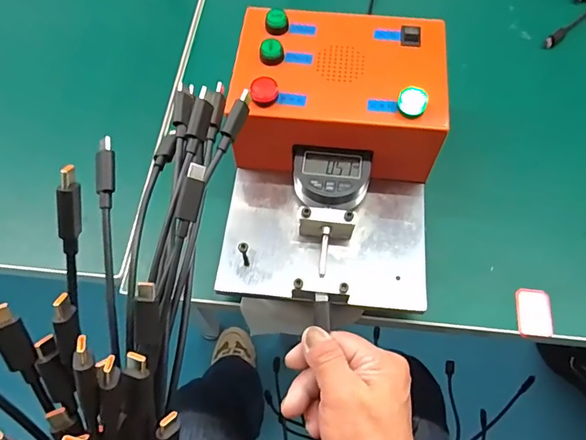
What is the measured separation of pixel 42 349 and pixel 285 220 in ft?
0.654

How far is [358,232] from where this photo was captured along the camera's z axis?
13.50 inches

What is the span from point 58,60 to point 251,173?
3.972 feet

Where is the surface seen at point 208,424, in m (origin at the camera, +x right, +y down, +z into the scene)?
(-0.102, 0.246, 0.548)

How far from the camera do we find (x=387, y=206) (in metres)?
0.353

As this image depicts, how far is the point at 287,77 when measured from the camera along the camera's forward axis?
32.8 cm

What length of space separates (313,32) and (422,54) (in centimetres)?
8.2

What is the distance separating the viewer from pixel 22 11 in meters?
1.249

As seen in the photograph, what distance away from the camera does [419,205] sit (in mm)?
353

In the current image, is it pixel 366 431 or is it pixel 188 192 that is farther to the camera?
pixel 366 431

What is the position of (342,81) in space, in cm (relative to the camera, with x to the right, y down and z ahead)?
(3.5, -9.7, 32.5)

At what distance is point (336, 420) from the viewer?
0.252 meters

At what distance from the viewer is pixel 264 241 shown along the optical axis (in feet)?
1.117

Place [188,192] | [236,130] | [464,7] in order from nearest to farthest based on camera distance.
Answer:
[188,192] < [236,130] < [464,7]

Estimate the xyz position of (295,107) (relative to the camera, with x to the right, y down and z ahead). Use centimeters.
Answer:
(0.2, -7.7, 31.7)

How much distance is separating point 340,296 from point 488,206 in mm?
177

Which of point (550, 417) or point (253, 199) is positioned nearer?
point (253, 199)

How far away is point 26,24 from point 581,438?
1717 mm

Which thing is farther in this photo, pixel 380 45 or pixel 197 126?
pixel 380 45

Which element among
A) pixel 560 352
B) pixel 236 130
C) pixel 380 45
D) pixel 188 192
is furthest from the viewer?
pixel 560 352

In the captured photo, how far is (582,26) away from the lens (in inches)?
18.75

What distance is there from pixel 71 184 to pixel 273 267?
18.1 centimetres

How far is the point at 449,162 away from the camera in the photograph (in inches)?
16.66
